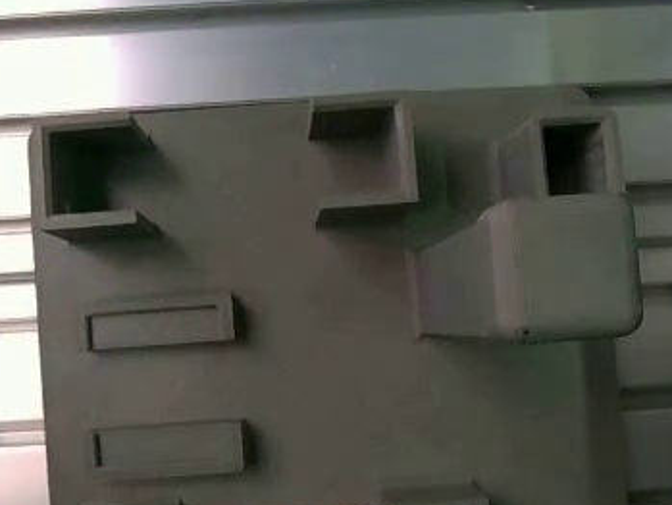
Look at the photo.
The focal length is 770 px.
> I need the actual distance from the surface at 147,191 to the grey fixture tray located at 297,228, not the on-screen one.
5.9 centimeters
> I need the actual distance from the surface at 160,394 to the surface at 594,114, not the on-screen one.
18.1 centimeters
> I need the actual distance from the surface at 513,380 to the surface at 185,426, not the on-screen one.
12.4 centimeters
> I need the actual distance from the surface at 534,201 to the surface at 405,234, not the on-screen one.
13.7 centimeters
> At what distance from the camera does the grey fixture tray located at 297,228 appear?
28.9 centimeters
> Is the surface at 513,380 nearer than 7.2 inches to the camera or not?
No
